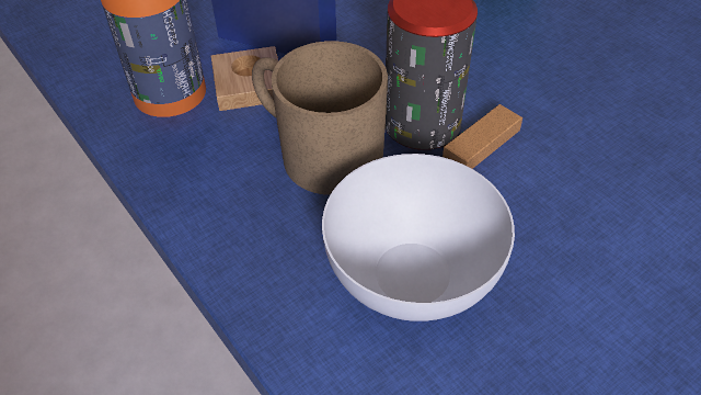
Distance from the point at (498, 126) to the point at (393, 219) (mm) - 132 mm
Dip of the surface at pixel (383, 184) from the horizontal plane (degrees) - 70°
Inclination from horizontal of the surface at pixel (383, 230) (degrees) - 40°
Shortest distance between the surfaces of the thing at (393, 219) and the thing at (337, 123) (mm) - 27 mm
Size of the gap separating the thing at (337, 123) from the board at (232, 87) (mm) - 26 mm
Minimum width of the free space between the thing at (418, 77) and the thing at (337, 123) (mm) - 9 mm
